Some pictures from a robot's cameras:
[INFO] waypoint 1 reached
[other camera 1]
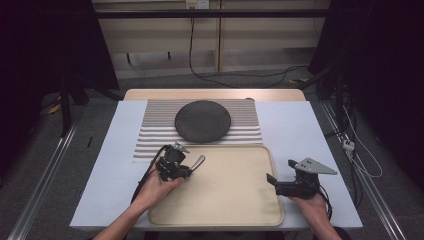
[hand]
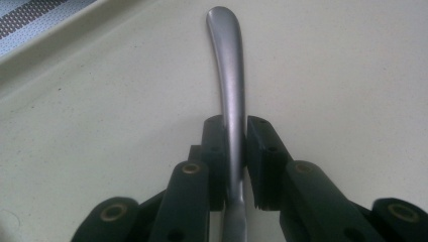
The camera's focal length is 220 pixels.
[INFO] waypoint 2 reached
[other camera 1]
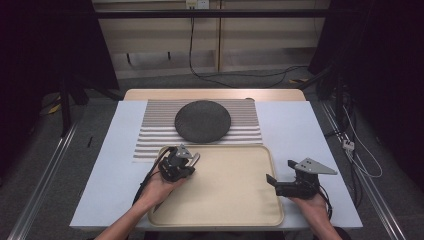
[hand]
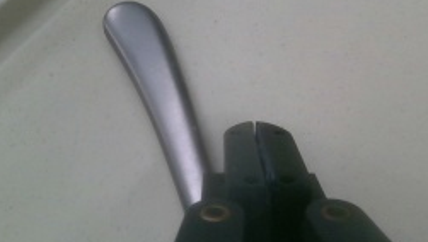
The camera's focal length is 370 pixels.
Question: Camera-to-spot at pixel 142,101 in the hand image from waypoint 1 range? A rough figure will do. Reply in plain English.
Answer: It's roughly 115 mm from the lens.

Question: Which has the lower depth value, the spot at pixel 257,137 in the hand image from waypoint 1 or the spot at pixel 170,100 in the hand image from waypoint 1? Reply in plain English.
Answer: the spot at pixel 257,137 in the hand image from waypoint 1

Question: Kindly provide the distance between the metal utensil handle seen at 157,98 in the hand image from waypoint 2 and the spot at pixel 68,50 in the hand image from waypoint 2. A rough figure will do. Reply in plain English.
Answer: Estimated: 36 mm.

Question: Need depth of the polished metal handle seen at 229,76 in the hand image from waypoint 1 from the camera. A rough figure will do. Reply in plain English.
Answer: That's 105 mm.

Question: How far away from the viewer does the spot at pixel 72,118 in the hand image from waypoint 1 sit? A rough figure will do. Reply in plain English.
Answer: 108 mm, roughly.

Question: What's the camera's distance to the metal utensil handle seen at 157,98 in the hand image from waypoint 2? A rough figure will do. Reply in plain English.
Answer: Roughly 120 mm from the viewpoint.

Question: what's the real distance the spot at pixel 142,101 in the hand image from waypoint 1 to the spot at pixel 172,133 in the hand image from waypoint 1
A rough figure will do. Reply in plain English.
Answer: approx 23 mm

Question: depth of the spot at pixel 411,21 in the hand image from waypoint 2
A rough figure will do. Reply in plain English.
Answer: Looks like 137 mm.

